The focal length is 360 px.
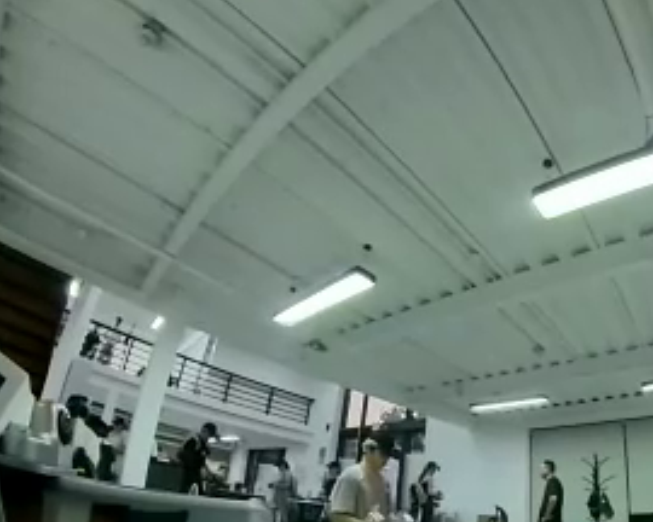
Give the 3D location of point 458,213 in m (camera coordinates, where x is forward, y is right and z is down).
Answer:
(2.175, 0.767, -0.312)

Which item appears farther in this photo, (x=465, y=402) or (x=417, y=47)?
(x=465, y=402)

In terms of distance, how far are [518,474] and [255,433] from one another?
3835 mm

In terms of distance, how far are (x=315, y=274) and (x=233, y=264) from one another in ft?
2.31

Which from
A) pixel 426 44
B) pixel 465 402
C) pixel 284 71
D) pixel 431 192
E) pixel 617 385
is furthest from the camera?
pixel 465 402

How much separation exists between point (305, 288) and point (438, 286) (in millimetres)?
1156

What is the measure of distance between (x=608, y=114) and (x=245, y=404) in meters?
5.04

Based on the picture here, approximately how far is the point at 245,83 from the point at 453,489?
562.5 cm

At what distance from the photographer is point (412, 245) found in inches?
99.45

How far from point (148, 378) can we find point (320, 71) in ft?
9.67

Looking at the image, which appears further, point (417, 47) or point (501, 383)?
point (501, 383)

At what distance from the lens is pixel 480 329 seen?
3230 millimetres

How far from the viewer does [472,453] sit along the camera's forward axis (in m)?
4.81

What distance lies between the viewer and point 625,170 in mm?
1220

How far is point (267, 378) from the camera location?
206.48 inches

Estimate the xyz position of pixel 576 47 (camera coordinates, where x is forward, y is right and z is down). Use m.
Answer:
(1.225, 0.887, -0.947)

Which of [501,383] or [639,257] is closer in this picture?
[639,257]

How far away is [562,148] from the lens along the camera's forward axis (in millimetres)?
1584

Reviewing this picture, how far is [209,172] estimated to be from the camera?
8.000 feet

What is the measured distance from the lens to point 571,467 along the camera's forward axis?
3.68 metres

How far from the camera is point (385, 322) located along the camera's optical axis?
3.43m

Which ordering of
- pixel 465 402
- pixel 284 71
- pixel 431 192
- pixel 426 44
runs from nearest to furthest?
pixel 426 44
pixel 284 71
pixel 431 192
pixel 465 402

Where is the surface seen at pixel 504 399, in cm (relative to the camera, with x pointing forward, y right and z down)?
(399.7, 216.7, 172.1)
